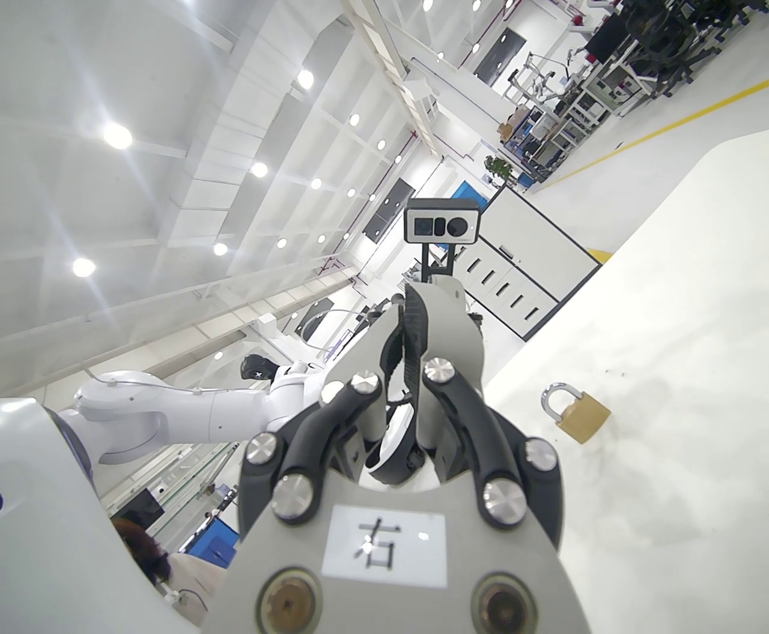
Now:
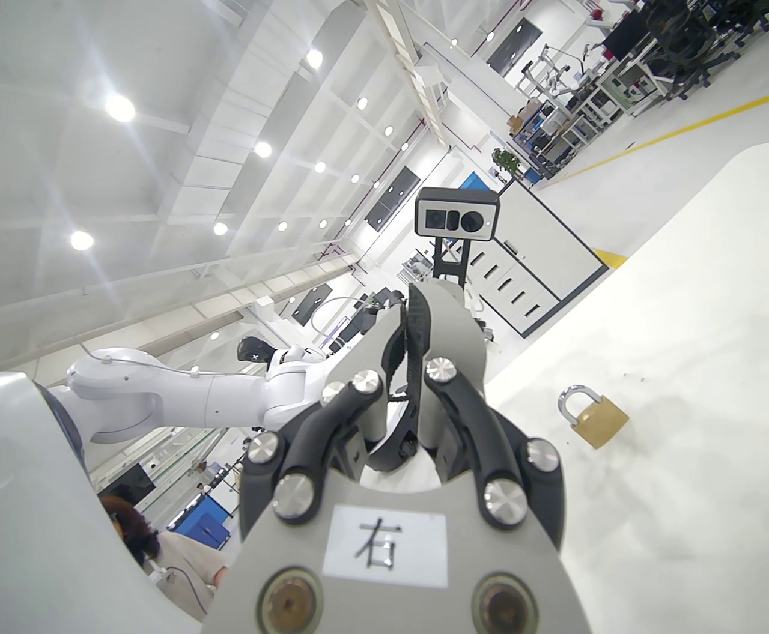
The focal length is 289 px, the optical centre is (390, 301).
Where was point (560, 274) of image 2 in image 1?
[557, 276]
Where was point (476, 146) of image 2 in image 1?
[469, 154]
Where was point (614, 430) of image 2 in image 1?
[597, 424]
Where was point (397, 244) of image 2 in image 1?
[396, 255]
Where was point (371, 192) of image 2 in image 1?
[367, 205]
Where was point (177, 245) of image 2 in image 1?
[178, 267]
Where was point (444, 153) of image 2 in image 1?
[437, 163]
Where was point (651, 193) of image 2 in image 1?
[642, 190]
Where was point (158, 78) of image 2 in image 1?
[154, 106]
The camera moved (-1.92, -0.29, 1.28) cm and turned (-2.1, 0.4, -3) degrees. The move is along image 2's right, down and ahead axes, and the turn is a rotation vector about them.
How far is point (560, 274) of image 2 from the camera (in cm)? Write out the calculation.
In image 1: (557, 276)
Lens distortion: small
Corrected for the turn = (557, 276) rotated by (2.1, -0.4, 3) degrees = (556, 274)
Parallax in x = 556 − 560 = -4 px, too small to triangulate
Depth by eye ≈ 196.5 cm
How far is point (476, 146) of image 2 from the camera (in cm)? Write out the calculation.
In image 1: (469, 154)
Lens distortion: small
Corrected for the turn = (469, 154) rotated by (2.1, -0.4, 3) degrees = (476, 145)
Parallax in y = 145 − 146 = -1 px, too small to triangulate
Depth by eye ≈ 602.0 cm
